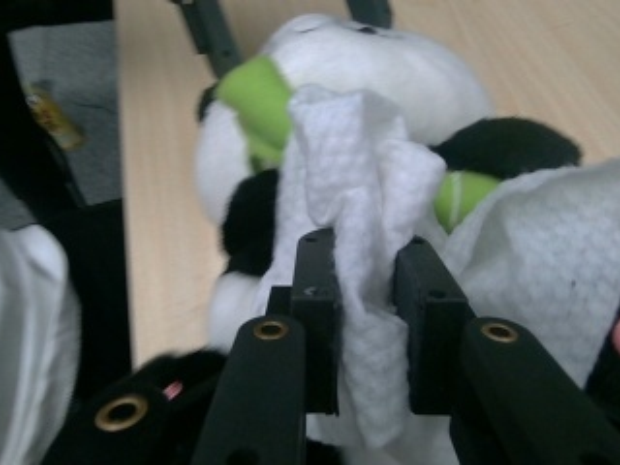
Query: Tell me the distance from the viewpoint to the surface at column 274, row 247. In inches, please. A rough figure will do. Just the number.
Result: 5
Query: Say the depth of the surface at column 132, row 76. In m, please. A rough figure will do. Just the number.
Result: 0.32
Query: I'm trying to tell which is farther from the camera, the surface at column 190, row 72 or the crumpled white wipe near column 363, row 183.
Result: surface at column 190, row 72
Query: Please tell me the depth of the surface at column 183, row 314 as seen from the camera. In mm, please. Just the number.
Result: 224
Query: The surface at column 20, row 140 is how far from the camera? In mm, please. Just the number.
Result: 432
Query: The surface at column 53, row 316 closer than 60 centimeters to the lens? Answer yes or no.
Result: yes
